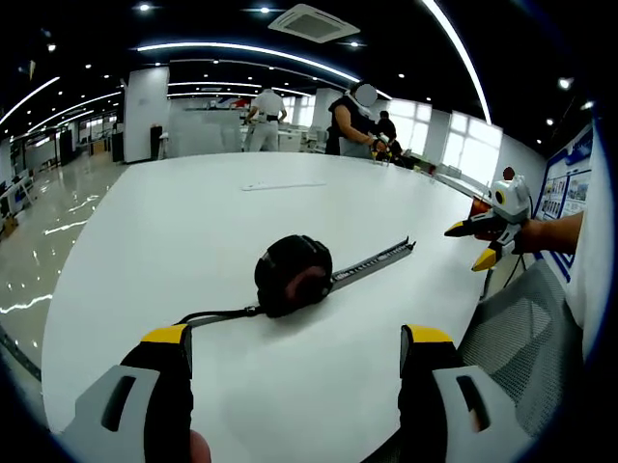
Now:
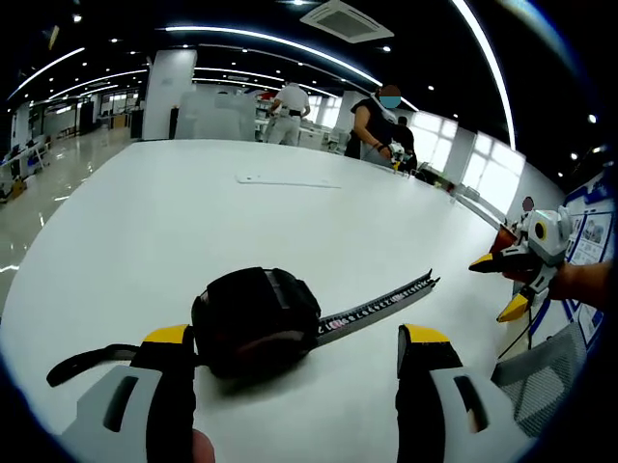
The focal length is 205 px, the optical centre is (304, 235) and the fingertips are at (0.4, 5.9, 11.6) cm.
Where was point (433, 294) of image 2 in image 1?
[412, 255]
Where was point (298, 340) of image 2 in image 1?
[321, 277]
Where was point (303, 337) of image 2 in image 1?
[325, 275]
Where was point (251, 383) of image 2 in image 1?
[289, 322]
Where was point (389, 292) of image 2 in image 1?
[376, 254]
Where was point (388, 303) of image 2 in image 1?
[376, 261]
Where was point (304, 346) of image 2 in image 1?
[326, 284]
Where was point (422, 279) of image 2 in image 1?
[401, 244]
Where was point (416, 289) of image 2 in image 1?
[397, 251]
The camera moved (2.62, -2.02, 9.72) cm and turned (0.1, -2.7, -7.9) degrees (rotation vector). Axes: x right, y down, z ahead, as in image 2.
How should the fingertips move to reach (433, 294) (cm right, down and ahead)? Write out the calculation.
In image 1: (412, 255)
Lens distortion: too large to triangulate
Depth by eye: about 27.3 cm
Right of the camera: about 20.8 cm
Down from the camera: about 9.6 cm
From the fingertips = (right, down, depth) - fingertips = (20.8, 9.6, 27.3) - (0.4, 5.9, 11.6) = (20.4, 3.7, 15.7) cm
Between the fingers? no
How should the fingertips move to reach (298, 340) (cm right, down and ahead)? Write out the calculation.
In image 1: (321, 277)
Lens distortion: too large to triangulate
Depth by eye: about 12.2 cm
Right of the camera: about -0.4 cm
Down from the camera: about 6.9 cm
From the fingertips = (right, down, depth) - fingertips = (-0.4, 6.9, 12.2) - (0.4, 5.9, 11.6) = (-0.8, 1.0, 0.6) cm
Between the fingers? maybe
